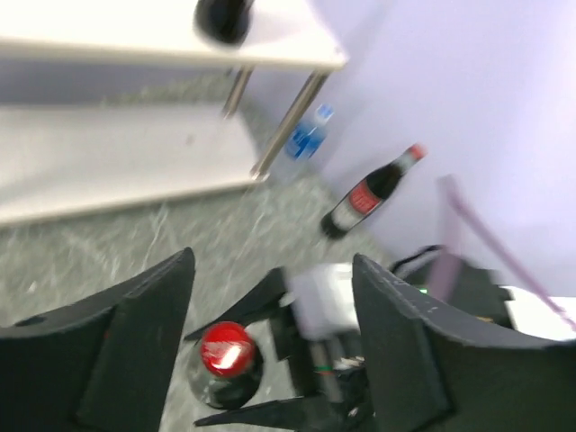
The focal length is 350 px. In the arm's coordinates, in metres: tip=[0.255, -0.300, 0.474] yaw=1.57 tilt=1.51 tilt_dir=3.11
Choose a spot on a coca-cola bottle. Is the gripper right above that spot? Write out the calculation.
Coca-cola bottle: at (227, 362)
Where the gripper would land: (139, 401)
Gap right in the image ≈ 0.005 m
Gap up in the image ≈ -0.026 m, after correcting for the viewing angle (in raw pixels, the point is above the landing spot)
Image right, in the arm's axes = (cos(yaw), sin(yaw)) = (cos(1.57), sin(1.57)) = (0.001, 1.000)
Image up, in the arm's axes = (-sin(yaw), cos(yaw)) = (-1.000, 0.001)
Move = gap right · image right + gap up · image up = 0.005 · (0.001, 1.000) + (-0.026) · (-1.000, 0.001) = (0.026, 0.005) m
New position = tip + move = (0.255, -0.300) + (0.026, 0.005) = (0.281, -0.295) m
Distance to move = √(0.026² + 0.005²) = 0.026 m
Lined up (within 0.02 m)? 0.026 ≥ 0.02, so no
